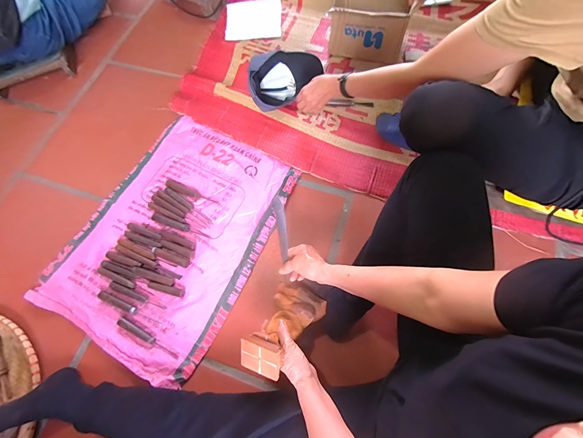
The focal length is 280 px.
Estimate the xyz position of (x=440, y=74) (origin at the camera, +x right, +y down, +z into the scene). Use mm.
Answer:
(286, -277, 542)

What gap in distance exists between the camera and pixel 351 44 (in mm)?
906

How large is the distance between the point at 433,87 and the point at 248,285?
0.56 m

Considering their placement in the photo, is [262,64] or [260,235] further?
[262,64]

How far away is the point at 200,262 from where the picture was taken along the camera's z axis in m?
0.75

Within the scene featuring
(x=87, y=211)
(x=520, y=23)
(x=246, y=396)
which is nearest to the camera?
(x=520, y=23)

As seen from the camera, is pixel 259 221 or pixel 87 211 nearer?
pixel 259 221

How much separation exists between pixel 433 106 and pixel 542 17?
156mm

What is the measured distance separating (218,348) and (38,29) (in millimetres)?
1103

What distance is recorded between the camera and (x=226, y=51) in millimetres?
1004

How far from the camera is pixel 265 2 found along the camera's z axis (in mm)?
1043

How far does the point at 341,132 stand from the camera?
2.772 feet

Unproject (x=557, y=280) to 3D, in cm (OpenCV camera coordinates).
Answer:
(21.3, 4.9, 22.6)

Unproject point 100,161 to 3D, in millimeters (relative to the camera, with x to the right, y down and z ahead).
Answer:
(-659, -198, 975)

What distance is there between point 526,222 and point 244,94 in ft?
2.83

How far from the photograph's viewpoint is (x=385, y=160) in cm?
80.6

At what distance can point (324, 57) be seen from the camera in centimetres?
96.4

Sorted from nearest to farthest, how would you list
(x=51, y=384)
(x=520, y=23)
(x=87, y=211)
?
(x=520, y=23)
(x=51, y=384)
(x=87, y=211)

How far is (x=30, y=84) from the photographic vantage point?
1.00 m

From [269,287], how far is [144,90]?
0.91m

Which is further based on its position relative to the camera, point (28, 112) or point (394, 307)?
point (28, 112)

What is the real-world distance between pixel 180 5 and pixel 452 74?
104.2 centimetres

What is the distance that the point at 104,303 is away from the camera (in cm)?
71.5
